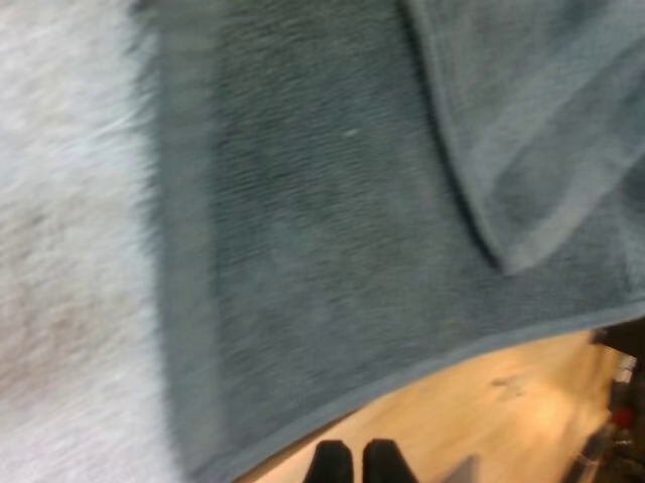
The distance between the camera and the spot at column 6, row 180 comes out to 112 mm.
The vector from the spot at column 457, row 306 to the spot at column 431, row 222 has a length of 50 mm.
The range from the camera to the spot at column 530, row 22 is 252 mm.
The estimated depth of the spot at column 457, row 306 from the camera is 270 mm.
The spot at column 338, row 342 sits 212 mm from the camera.
